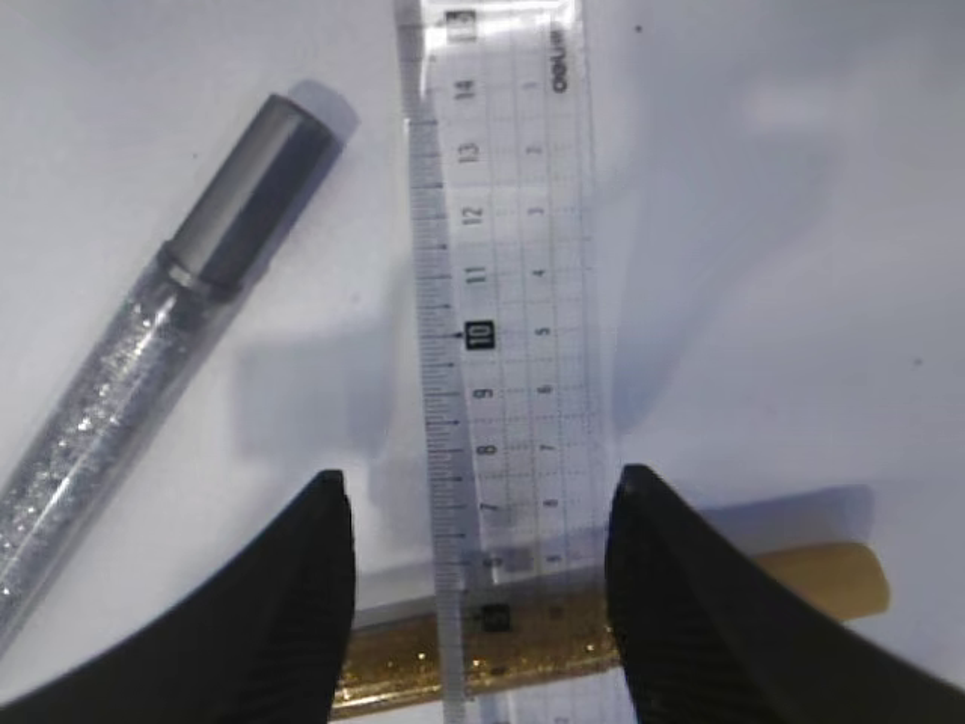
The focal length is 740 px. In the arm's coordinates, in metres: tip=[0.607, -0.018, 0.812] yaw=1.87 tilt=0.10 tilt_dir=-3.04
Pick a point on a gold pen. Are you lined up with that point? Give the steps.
Gold pen: pixel (566, 640)
Going straight down, the gripper lands at: (475, 446)
Offset right in the picture ~ 0.015 m
Offset up in the picture ~ -0.032 m
Picture right, in the arm's axes = (cos(yaw), sin(yaw)) = (cos(1.87), sin(1.87)) = (-0.295, 0.956)
Picture up, in the arm's axes = (-sin(yaw), cos(yaw)) = (-0.956, -0.295)
Move = offset right * picture right + offset up * picture up = 0.015 * (-0.295, 0.956) + (-0.032) * (-0.956, -0.295) = (0.026, 0.024) m
New position = tip + move = (0.607, -0.018) + (0.026, 0.024) = (0.633, 0.006) m
Length of the move = sqrt(0.026**2 + 0.024**2) = 0.035 m
Lined up (within 0.02 m)? 0.035 >= 0.02, so no
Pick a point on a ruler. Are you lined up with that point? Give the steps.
Ruler: pixel (505, 302)
Going straight down, the gripper lands at: (475, 446)
Offset right in the picture ~ 0.005 m
Offset up in the picture ~ 0.027 m
Picture right, in the arm's axes = (cos(yaw), sin(yaw)) = (cos(1.87), sin(1.87)) = (-0.295, 0.956)
Picture up, in the arm's axes = (-sin(yaw), cos(yaw)) = (-0.956, -0.295)
Move = offset right * picture right + offset up * picture up = 0.005 * (-0.295, 0.956) + 0.027 * (-0.956, -0.295) = (-0.027, -0.003) m
New position = tip + move = (0.607, -0.018) + (-0.027, -0.003) = (0.580, -0.021) m
Length of the move = sqrt((-0.027)**2 + (-0.003)**2) = 0.027 m
Lined up (within 0.02 m)? 0.027 >= 0.02, so no
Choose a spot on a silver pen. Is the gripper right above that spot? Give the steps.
Silver pen: pixel (153, 364)
Going straight down, the gripper lands at: (475, 446)
Offset right in the picture ~ -0.053 m
Offset up in the picture ~ 0.019 m
Picture right, in the arm's axes = (cos(yaw), sin(yaw)) = (cos(1.87), sin(1.87)) = (-0.295, 0.956)
Picture up, in the arm's axes = (-sin(yaw), cos(yaw)) = (-0.956, -0.295)
Move = offset right * picture right + offset up * picture up = -0.053 * (-0.295, 0.956) + 0.019 * (-0.956, -0.295) = (-0.003, -0.056) m
New position = tip + move = (0.607, -0.018) + (-0.003, -0.056) = (0.604, -0.074) m
Length of the move = sqrt((-0.003)**2 + (-0.056)**2) = 0.056 m
Lined up (within 0.02 m)? 0.056 >= 0.02, so no
